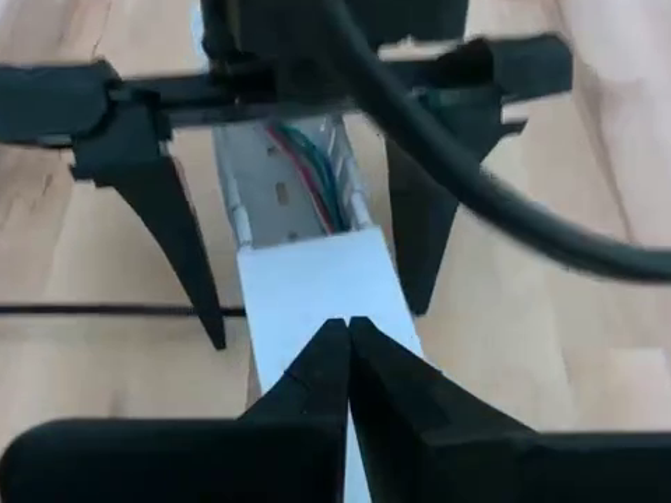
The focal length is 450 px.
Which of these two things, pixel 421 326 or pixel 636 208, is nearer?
pixel 421 326

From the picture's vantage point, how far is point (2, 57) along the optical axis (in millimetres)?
242

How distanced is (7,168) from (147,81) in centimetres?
13.0

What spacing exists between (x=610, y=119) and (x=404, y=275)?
172 mm

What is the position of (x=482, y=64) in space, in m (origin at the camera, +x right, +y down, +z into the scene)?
(0.049, -0.063, 0.156)

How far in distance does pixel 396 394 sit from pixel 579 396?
0.162m

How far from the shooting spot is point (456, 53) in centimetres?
16.5

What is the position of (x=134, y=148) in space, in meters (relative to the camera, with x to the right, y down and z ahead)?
(-0.061, -0.031, 0.133)

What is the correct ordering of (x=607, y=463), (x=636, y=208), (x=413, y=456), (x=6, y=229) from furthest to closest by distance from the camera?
(x=636, y=208)
(x=6, y=229)
(x=413, y=456)
(x=607, y=463)

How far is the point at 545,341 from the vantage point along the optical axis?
0.674ft

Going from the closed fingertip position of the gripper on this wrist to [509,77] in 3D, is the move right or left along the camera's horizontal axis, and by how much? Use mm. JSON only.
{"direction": "right", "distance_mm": 55}

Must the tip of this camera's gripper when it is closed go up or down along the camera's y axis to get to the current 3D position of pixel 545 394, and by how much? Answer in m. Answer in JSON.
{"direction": "down", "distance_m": 0.041}

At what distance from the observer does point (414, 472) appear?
62 mm

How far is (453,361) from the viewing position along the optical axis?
197 mm

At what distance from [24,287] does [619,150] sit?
12.12 inches

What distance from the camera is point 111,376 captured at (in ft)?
0.581

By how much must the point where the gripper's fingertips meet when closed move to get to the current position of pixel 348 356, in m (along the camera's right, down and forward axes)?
(0.000, 0.000, -0.027)

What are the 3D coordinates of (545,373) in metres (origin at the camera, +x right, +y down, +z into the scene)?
(0.089, 0.052, 0.199)

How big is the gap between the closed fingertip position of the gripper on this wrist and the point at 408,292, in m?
0.081

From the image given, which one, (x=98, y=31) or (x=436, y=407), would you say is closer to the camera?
(x=436, y=407)

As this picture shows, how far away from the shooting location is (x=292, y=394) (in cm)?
6.6

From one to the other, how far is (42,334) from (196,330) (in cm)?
6.5

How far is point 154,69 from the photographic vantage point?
9.81 inches

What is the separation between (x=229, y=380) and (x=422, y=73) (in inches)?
5.53

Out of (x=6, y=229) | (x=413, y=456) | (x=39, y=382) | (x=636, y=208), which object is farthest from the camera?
(x=636, y=208)

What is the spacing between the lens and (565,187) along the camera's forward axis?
0.243 meters

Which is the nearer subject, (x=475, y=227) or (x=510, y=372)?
(x=510, y=372)
